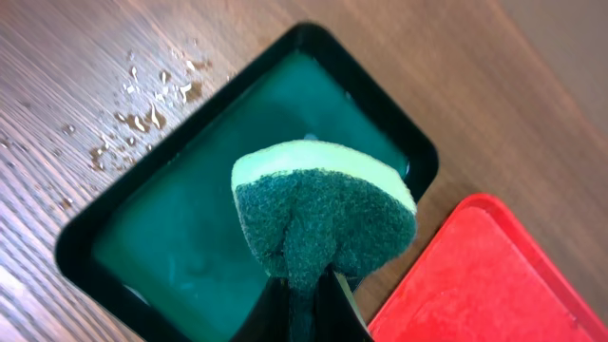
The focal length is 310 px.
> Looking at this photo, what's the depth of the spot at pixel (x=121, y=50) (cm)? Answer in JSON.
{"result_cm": 25.6}
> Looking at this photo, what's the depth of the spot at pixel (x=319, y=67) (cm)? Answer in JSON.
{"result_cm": 30.7}
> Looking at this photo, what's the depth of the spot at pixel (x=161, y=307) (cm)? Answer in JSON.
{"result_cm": 23.6}
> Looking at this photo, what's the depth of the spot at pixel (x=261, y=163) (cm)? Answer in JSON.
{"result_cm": 7.6}
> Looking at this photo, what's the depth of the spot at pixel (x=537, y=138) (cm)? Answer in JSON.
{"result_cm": 39.3}
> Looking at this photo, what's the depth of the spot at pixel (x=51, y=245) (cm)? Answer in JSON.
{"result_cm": 22.2}
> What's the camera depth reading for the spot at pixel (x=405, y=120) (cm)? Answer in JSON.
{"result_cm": 28.7}
